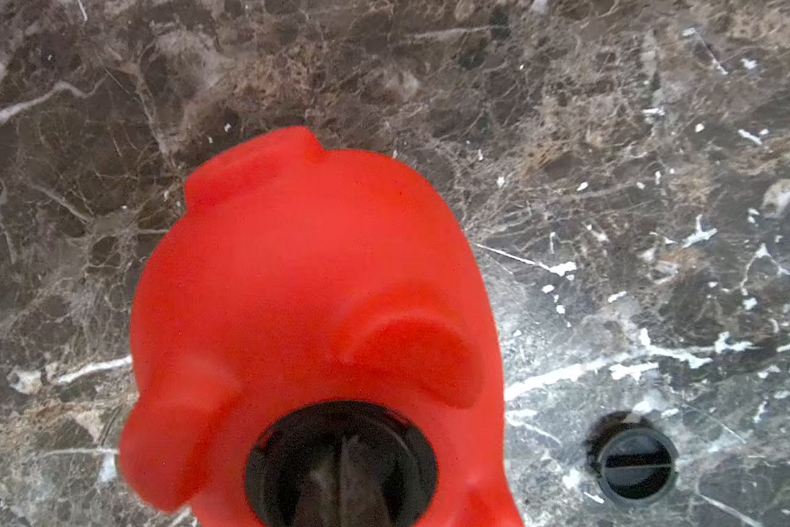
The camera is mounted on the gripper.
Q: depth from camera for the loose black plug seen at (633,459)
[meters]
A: Estimated at 0.183 meters.
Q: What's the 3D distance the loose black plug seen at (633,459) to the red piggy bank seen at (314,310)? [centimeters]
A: I get 18.8 centimeters.
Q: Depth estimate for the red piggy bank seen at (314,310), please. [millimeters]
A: 80 millimeters from the camera.
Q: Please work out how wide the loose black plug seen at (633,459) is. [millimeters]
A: Looks like 35 millimeters.
